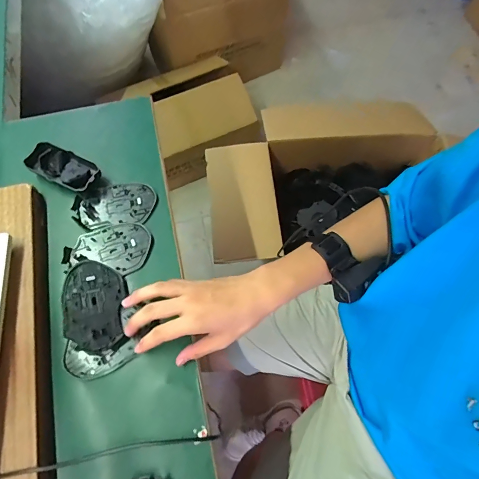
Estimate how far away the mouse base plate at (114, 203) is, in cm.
50.6
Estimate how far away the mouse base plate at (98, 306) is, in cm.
44.3
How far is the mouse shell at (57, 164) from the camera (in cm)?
51.6
